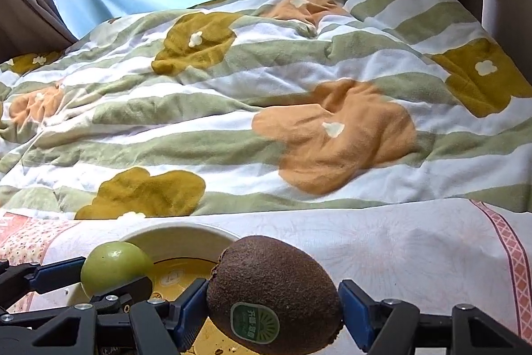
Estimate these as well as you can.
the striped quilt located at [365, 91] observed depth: 58 centimeters
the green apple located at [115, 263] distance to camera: 22 centimeters
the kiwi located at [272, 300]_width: 5 centimeters
